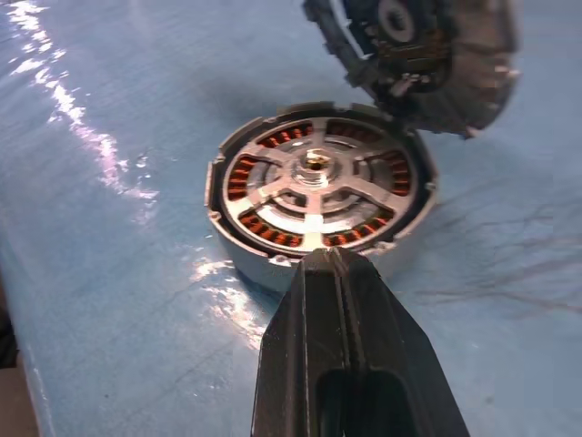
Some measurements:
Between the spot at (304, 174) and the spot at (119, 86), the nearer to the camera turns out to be the spot at (304, 174).
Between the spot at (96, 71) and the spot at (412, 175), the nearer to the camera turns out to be the spot at (412, 175).
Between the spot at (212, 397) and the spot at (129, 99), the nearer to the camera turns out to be the spot at (212, 397).
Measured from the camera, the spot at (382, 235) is 129 mm away.
